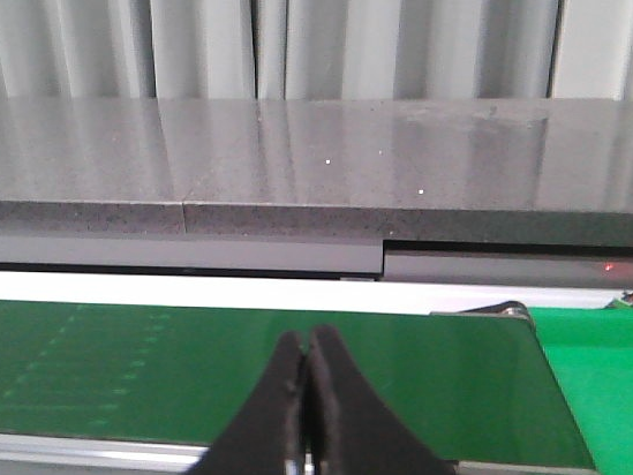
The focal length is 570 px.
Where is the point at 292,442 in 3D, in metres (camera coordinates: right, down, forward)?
(-0.003, 0.027, 0.075)

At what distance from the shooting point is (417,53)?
1.171 metres

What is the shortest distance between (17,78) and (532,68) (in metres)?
1.104

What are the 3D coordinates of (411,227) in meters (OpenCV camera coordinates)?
(0.100, -0.011, 0.603)

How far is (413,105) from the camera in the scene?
1.090 meters

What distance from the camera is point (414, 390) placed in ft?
1.234

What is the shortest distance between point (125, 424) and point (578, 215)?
1.523ft

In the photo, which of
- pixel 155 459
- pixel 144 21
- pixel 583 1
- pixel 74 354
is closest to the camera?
pixel 155 459

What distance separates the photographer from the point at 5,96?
4.190 ft

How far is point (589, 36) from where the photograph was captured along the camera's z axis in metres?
1.084

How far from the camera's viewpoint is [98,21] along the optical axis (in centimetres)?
119.2

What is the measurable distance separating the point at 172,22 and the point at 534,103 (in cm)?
74.5

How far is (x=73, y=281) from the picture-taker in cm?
65.4

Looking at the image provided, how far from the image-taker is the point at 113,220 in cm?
63.1

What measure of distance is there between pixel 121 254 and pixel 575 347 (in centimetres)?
48.5

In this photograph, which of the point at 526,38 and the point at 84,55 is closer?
the point at 526,38

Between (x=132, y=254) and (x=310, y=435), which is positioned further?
(x=132, y=254)

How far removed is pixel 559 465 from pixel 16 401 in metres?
0.328

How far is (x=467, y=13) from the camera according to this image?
110.8 centimetres

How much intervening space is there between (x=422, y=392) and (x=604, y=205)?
0.341 meters

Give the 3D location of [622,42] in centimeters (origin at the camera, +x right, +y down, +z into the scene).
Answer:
(57.3, -36.7, 107.7)

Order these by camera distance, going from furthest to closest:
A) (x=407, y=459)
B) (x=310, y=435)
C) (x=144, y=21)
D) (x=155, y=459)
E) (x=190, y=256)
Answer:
(x=144, y=21)
(x=190, y=256)
(x=155, y=459)
(x=310, y=435)
(x=407, y=459)

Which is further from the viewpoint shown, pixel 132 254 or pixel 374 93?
pixel 374 93
